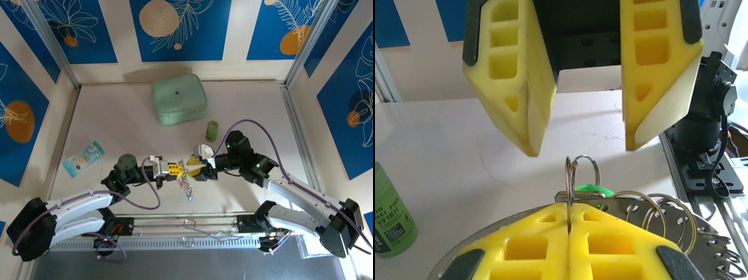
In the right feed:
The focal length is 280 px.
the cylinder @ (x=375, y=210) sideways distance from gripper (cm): left 20.5
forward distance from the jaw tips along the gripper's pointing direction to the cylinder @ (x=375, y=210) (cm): 14.7
